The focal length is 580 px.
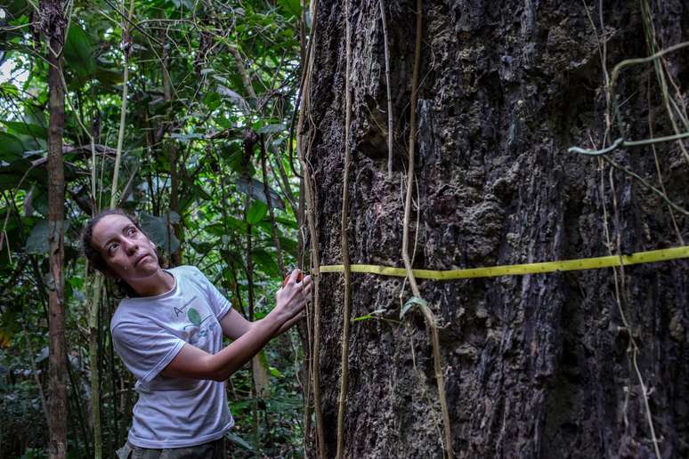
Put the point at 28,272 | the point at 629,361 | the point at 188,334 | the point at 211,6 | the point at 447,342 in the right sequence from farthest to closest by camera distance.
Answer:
the point at 28,272
the point at 211,6
the point at 188,334
the point at 447,342
the point at 629,361

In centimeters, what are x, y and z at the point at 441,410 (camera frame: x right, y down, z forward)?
(18, 34, 107)

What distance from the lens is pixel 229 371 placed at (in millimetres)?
1713

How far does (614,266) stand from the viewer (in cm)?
92

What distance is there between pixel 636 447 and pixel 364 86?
33.0 inches

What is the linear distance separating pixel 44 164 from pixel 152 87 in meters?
1.02

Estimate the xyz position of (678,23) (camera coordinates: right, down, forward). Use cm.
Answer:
(53, -33, 92)

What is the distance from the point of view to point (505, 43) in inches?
42.1

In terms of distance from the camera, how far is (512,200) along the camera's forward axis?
1.04 meters

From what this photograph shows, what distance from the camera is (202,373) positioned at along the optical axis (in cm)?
175

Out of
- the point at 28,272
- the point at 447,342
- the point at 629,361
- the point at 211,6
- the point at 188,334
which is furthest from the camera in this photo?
the point at 28,272

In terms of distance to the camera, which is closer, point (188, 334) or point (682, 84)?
point (682, 84)

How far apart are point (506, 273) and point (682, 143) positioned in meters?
0.34

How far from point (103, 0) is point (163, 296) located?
1781mm

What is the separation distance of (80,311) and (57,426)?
2447 millimetres

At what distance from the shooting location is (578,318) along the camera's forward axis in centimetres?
97

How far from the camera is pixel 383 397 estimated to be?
46.2 inches

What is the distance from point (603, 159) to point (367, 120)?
0.49 m

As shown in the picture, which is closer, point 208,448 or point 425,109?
point 425,109

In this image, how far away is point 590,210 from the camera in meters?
0.97

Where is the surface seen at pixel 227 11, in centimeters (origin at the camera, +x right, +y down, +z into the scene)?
(-58, -109, 287)

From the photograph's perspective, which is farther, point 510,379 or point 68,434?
point 68,434

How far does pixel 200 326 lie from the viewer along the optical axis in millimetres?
2004
